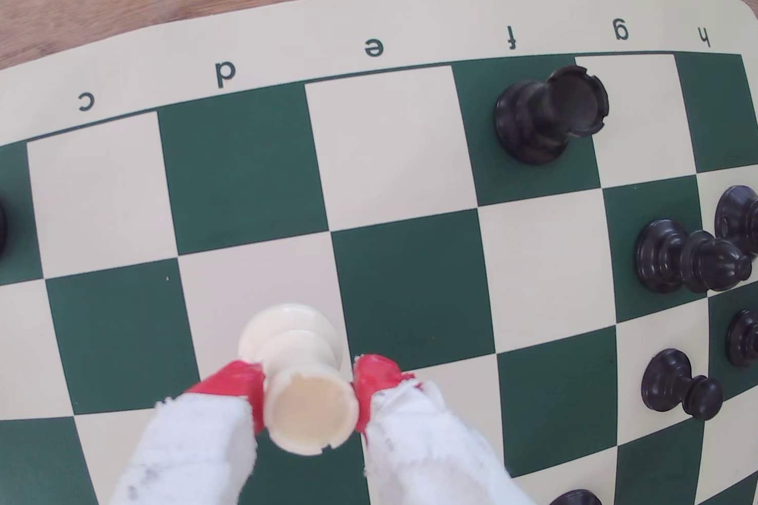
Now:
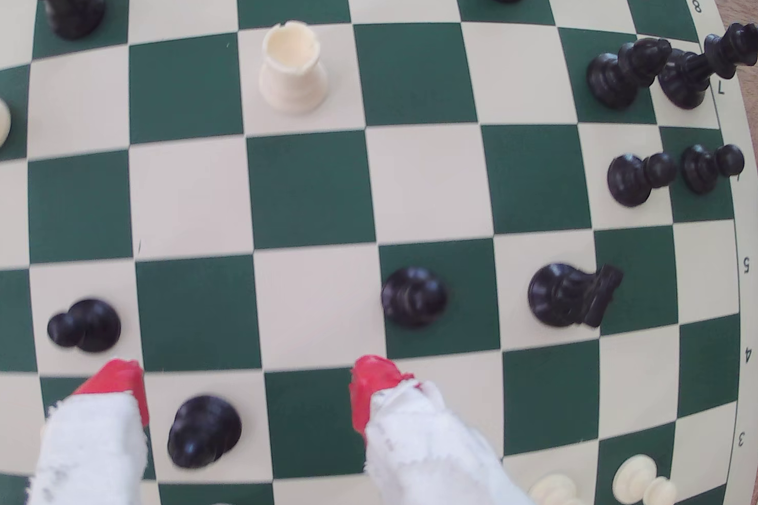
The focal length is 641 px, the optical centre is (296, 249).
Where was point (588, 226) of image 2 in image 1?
[614, 438]
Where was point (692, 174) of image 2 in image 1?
[737, 347]
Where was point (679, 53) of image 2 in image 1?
[743, 196]
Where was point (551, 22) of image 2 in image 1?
[595, 183]
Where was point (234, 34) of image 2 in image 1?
[173, 261]
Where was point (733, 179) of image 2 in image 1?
out of view
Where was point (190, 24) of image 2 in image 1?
[115, 250]
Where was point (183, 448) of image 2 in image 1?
out of view
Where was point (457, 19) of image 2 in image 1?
[472, 204]
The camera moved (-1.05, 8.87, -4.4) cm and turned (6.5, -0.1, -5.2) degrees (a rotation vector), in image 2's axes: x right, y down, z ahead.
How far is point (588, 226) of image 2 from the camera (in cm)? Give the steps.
Match in image 1: (614, 438)
Lens distortion: too large to triangulate
Depth ≈ 19.2 cm
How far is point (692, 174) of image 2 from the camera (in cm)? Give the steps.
Match in image 1: (737, 347)
Lens distortion: too large to triangulate
Depth ≈ 18.8 cm
